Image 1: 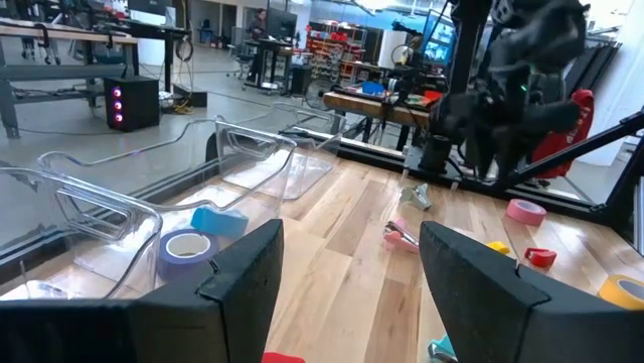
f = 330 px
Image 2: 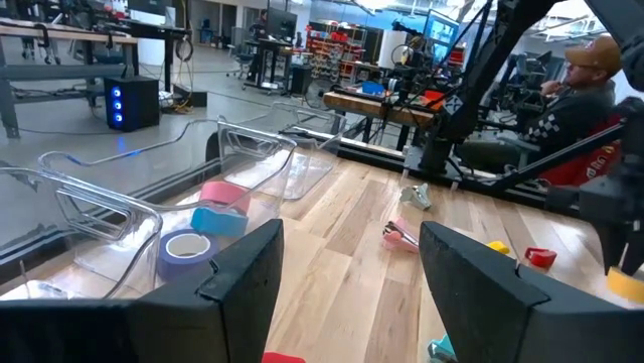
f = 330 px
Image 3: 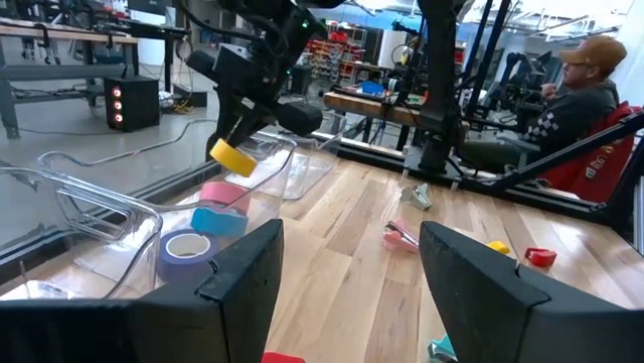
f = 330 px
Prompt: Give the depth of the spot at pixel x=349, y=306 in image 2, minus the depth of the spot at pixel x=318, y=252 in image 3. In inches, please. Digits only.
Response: -3.1

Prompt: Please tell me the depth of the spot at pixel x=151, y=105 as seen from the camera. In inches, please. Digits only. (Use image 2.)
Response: 138.4

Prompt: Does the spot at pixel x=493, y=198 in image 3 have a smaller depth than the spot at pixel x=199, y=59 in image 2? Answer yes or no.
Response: Yes.

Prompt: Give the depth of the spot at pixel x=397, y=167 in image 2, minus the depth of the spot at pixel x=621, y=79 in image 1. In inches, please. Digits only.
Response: -110.3

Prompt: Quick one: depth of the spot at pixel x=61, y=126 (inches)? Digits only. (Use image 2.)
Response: 122.9

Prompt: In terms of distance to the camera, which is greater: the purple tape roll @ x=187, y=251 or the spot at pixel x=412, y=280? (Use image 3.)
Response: spot at pixel x=412, y=280

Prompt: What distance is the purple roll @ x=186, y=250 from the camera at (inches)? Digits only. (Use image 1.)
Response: 13.0

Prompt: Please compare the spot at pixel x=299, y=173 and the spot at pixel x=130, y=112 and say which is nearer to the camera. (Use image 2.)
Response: spot at pixel x=299, y=173

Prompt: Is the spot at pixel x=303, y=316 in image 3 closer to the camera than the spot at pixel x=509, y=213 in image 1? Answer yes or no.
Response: Yes.

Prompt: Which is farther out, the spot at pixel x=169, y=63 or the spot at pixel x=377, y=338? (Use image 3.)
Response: spot at pixel x=169, y=63

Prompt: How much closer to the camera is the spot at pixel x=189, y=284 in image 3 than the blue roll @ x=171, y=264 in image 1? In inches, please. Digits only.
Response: 9.8

